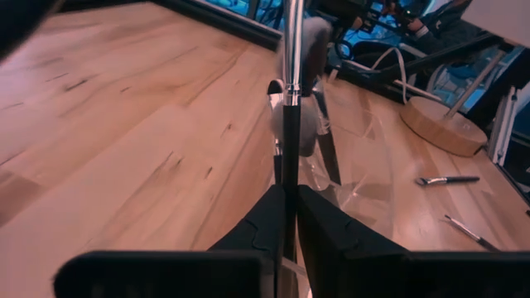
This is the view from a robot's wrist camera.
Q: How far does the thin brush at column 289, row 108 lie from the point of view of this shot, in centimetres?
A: 10.0
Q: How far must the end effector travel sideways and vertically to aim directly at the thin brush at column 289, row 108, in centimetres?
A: left: 0.2 / up: 3.6
